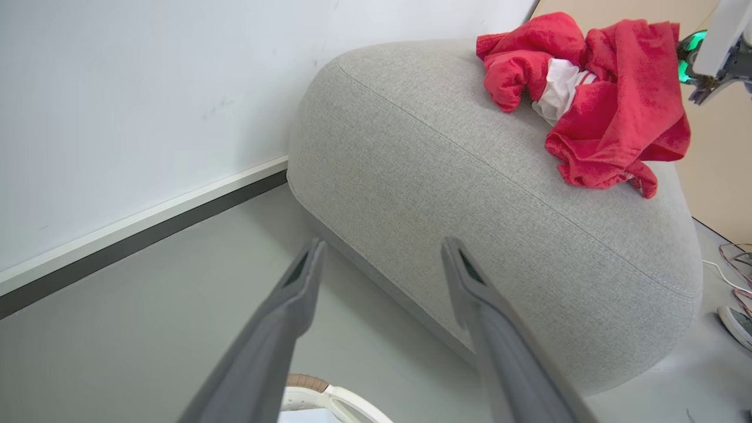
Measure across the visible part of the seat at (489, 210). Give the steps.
Physical size ≈ 51.5 cm
Opposite edges: (304, 94), (684, 333)
Size in pixels = √((684 − 304)² + (333 − 94)²) = 449 px
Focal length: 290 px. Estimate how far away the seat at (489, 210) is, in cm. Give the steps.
Depth = focal length × physical size / size in pixels = 290 × 51.5 / 449 = 33.3 cm
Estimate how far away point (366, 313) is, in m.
0.504
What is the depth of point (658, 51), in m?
0.263
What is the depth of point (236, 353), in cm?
6.3
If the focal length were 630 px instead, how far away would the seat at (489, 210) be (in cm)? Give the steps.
Depth = focal length × physical size / size in pixels = 630 × 51.5 / 449 = 72.3 cm
